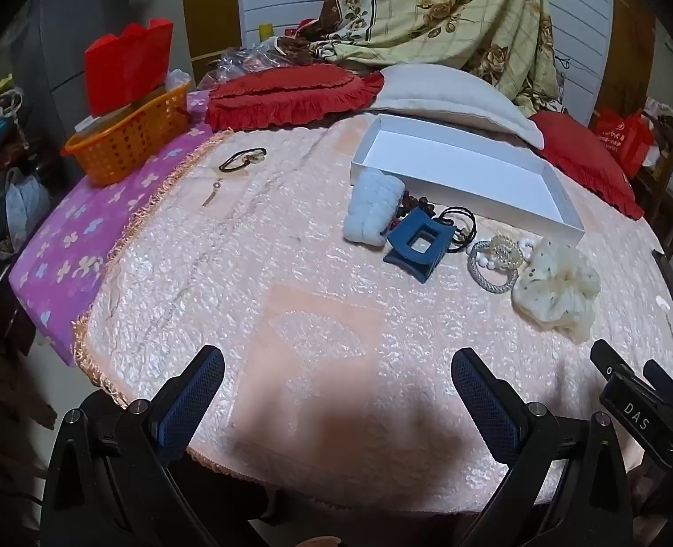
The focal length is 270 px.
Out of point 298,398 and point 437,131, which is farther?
point 437,131

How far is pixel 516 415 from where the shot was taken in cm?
6.1

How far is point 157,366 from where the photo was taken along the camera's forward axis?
186mm

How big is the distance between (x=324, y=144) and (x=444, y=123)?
307 millimetres

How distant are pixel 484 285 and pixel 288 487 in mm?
240

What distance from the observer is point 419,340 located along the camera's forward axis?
0.207 meters

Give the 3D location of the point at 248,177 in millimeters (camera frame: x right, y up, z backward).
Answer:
(-123, 135, -355)

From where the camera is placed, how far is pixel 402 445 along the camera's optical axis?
0.515 ft

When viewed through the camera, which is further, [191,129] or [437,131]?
[191,129]

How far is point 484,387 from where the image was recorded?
7.9 cm

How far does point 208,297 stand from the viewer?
23.1 centimetres

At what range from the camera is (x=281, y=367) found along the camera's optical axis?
7.61 inches

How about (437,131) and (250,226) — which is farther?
(437,131)

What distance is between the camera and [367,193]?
0.259m

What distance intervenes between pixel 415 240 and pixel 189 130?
0.575 meters

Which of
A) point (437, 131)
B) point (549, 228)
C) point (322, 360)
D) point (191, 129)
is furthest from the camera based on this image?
point (191, 129)

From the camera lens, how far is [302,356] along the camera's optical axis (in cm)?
19.9

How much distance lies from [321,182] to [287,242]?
11.2cm

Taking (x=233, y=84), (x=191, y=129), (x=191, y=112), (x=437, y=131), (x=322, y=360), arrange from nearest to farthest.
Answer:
(x=322, y=360) → (x=437, y=131) → (x=233, y=84) → (x=191, y=129) → (x=191, y=112)

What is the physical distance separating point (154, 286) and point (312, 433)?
0.210 metres

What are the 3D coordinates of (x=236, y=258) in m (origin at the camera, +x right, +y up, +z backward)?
(-0.100, 0.015, -0.260)

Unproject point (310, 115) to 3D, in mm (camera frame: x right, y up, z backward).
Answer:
(-47, 282, -432)

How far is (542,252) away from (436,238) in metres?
0.125
